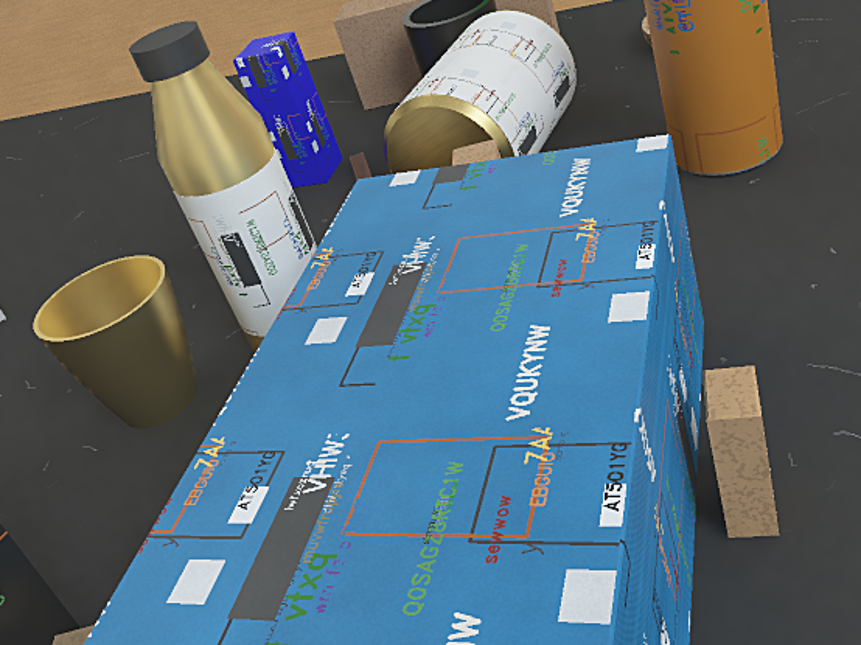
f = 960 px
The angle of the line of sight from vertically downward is 56 degrees.
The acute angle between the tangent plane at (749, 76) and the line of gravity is 0 degrees.
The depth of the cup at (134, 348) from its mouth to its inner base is 6.0 centimeters.
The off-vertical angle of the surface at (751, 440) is 0 degrees.
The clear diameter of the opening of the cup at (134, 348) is 5.8 centimeters.
